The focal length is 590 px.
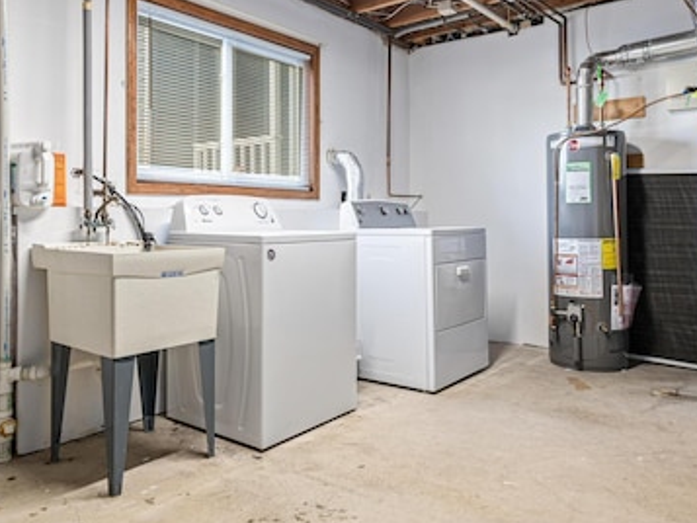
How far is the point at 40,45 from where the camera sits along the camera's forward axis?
2473 millimetres

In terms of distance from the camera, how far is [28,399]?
2.43 meters

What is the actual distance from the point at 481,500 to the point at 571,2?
3.54 metres

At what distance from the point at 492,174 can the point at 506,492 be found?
118 inches

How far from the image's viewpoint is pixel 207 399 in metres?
2.41

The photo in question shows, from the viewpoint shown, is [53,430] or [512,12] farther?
[512,12]

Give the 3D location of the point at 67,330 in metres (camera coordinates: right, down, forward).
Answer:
(-1.11, 0.27, 2.29)

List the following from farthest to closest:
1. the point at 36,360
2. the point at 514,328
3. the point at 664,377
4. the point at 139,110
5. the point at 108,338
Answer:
1. the point at 514,328
2. the point at 664,377
3. the point at 139,110
4. the point at 36,360
5. the point at 108,338

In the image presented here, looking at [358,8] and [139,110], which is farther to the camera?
[358,8]

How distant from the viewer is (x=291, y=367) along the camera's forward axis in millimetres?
2639

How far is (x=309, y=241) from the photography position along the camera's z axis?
2655mm

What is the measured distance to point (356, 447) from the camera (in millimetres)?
2564

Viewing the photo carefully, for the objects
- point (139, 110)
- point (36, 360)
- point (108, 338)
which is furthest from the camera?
point (139, 110)

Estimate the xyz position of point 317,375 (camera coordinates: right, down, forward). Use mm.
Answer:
(-151, 524, 2774)

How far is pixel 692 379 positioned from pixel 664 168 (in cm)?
136

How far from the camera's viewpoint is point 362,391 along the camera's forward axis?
3.42m

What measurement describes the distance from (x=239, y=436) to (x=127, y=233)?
3.55 ft

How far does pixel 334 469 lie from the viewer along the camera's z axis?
2.34 metres

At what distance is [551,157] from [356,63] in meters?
1.59

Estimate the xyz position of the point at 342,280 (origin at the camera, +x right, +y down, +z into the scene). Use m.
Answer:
(-0.03, 0.08, 2.86)

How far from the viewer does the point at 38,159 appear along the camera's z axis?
2.28m

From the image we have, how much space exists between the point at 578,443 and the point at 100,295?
6.76 ft

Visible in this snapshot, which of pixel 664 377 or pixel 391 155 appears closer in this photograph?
pixel 664 377
